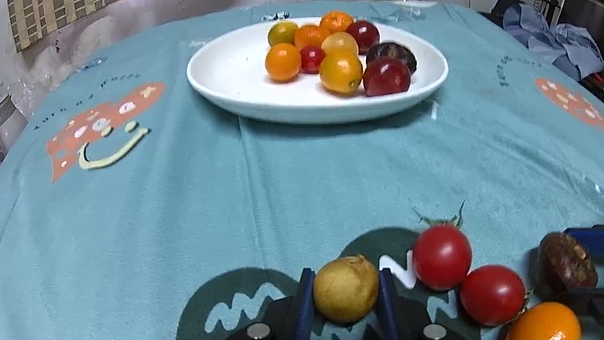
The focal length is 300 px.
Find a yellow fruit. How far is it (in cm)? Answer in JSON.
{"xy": [346, 287], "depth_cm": 10.3}
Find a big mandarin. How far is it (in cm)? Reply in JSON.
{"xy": [550, 328], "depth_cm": 9.2}
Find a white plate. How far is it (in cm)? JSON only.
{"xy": [226, 71], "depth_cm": 27.0}
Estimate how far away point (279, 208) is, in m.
0.162
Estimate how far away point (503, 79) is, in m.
0.300
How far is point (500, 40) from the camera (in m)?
0.420
